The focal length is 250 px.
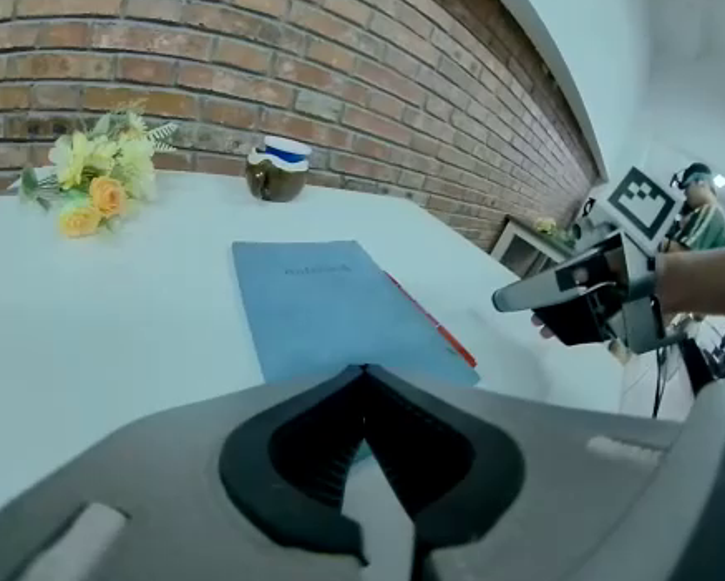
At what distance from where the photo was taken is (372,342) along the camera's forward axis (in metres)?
0.203

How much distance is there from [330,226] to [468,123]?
70.5 cm

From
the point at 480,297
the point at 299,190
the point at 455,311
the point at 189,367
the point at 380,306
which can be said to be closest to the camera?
the point at 189,367

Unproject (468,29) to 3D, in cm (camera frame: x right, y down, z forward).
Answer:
(31.6, -74.1, 45.0)

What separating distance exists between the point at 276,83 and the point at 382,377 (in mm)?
569

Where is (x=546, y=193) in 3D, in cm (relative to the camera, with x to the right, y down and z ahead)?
(122.8, -59.6, 134.9)

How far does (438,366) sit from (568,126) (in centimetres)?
171.8

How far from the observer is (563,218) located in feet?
6.060

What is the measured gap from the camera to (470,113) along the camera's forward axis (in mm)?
666

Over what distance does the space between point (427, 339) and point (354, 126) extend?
552 millimetres

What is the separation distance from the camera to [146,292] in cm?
16.2

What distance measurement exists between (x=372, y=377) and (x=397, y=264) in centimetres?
24.1

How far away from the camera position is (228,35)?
283 mm

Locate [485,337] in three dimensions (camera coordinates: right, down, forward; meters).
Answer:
(0.134, 0.055, 0.264)

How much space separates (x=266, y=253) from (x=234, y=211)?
0.362ft

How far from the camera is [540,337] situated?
29.9 centimetres

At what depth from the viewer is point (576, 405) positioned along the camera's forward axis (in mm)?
217

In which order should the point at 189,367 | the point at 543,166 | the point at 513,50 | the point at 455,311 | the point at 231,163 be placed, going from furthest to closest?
the point at 543,166 > the point at 513,50 > the point at 231,163 > the point at 455,311 > the point at 189,367

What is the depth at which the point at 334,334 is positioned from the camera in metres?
0.197

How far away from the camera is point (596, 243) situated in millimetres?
179

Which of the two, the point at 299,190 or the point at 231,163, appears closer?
the point at 299,190

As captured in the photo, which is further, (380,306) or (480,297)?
(480,297)

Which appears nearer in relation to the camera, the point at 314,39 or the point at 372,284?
the point at 372,284
